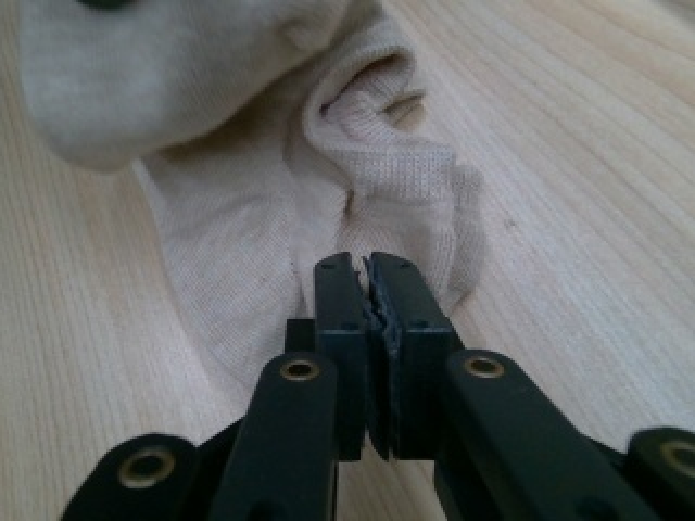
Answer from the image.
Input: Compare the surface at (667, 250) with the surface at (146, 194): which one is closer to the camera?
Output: surface at (667, 250)
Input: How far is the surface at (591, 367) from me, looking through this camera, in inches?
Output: 4.2
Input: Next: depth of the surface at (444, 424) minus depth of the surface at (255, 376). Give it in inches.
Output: -1.1
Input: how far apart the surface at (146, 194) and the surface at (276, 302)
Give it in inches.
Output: 2.5
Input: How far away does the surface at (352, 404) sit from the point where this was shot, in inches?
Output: 2.8
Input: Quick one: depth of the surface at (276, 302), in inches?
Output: 4.0
